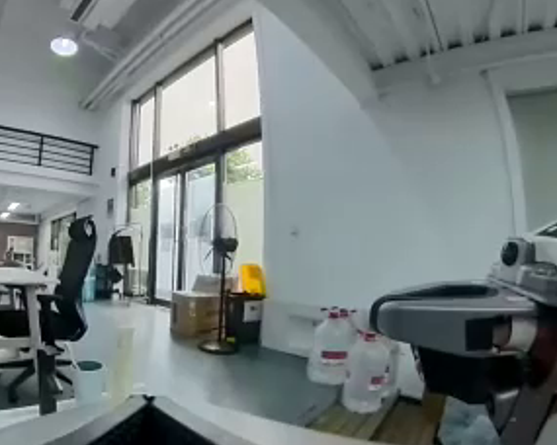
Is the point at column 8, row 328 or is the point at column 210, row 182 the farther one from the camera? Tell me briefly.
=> It would be the point at column 210, row 182.
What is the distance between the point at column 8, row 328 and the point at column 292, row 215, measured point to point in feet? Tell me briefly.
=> ~9.0 ft
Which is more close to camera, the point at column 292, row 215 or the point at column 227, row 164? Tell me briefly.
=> Pretty sure it's the point at column 292, row 215.
